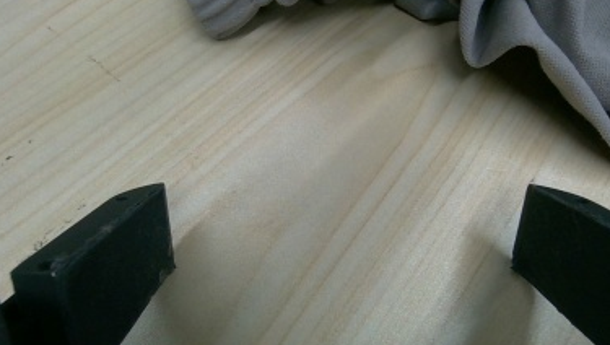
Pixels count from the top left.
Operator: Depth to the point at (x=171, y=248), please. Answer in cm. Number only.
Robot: 9
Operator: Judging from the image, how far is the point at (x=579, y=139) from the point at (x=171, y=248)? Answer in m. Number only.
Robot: 0.13
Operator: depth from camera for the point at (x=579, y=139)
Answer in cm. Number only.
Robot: 11
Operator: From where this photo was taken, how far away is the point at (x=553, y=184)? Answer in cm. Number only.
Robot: 11
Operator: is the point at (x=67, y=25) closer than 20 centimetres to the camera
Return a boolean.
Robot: True
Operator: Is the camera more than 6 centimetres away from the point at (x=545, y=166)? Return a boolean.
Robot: True
